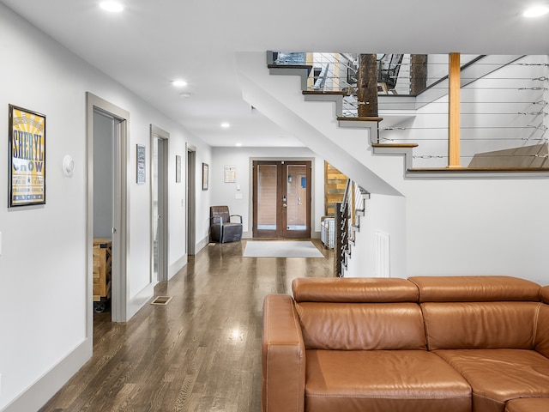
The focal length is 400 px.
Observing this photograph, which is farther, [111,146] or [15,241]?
[111,146]

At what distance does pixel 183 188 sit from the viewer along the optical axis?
22.6ft

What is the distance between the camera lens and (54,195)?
2.74 metres

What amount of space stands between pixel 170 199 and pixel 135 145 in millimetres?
1622

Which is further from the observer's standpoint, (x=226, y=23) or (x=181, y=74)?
(x=181, y=74)

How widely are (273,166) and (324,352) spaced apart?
27.8 ft

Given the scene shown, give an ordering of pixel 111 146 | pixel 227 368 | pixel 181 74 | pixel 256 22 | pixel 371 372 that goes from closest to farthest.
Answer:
pixel 371 372
pixel 256 22
pixel 227 368
pixel 181 74
pixel 111 146

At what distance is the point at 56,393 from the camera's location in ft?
8.81

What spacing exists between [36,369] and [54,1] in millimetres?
2175

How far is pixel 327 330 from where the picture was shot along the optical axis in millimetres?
2488

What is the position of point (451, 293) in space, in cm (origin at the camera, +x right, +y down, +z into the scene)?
(116, 57, 264)

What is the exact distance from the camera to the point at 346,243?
5.69 metres

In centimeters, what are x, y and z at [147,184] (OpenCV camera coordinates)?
(-152, -26, 484)

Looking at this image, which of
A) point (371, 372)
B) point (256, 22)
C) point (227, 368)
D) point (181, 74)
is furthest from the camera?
point (181, 74)

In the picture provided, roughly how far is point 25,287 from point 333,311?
1863 mm

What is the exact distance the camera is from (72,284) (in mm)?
3004

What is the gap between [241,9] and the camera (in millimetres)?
2307

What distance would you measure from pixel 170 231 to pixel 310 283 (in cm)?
376

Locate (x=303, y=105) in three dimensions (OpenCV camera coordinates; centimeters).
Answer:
(23, -81, 327)

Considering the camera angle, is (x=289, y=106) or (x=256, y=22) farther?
(x=289, y=106)

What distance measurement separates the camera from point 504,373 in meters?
2.09

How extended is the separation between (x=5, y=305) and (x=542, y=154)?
12.9 feet

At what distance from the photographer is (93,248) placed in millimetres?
4203
